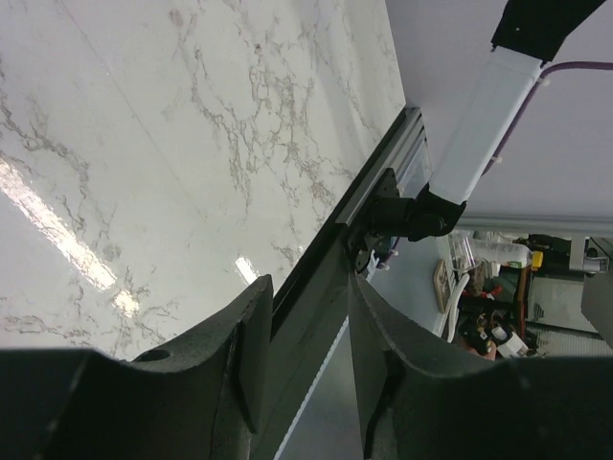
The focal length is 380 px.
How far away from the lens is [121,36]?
0.27 meters

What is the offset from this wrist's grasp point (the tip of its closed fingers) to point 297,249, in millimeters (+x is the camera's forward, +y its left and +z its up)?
(314, 16, -3)

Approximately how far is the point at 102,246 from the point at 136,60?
14.0 cm

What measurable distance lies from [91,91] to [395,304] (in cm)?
61.8

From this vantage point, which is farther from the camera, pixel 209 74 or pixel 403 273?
pixel 403 273

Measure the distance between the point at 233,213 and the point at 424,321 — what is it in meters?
0.67

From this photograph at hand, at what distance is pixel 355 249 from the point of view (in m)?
0.56

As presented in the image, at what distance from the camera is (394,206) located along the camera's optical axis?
580 mm

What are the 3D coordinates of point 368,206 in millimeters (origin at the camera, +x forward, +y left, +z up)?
(591, -88, 40)

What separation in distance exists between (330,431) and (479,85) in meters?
0.50

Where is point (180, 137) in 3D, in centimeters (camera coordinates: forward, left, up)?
(31.4, 11.0, 7.9)

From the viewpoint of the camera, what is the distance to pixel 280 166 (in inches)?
16.68

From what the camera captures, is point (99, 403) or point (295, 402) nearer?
point (99, 403)

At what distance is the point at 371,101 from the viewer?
23.61 inches

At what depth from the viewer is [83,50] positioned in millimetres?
248

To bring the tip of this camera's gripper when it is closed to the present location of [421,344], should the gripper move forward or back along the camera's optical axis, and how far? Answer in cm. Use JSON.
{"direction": "back", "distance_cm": 7.0}

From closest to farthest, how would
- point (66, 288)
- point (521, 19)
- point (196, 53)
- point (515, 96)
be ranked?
point (66, 288) → point (196, 53) → point (521, 19) → point (515, 96)

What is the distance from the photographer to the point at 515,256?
1.01 metres

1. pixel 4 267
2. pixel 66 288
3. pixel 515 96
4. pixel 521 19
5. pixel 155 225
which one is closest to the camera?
pixel 4 267

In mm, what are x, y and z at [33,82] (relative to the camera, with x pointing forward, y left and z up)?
(226, 170, 91)

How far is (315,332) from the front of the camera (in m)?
0.50

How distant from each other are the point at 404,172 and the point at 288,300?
40.0cm

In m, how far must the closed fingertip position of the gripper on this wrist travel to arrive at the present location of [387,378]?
0.08

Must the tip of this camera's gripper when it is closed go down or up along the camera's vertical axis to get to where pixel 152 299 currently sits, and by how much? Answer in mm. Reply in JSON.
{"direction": "down", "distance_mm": 36}

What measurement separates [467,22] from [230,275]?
596 mm

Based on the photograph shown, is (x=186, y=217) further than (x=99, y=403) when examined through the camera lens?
Yes

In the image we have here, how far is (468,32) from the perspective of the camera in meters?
0.65
